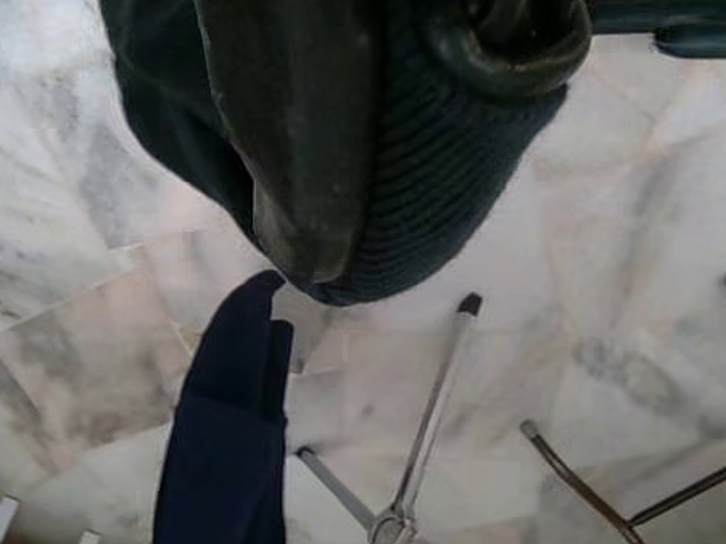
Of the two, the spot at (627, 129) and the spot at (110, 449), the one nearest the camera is the spot at (627, 129).
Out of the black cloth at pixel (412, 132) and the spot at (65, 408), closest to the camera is the black cloth at pixel (412, 132).
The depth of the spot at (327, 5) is 0.08 m.
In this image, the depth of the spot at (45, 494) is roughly 1.26 m.
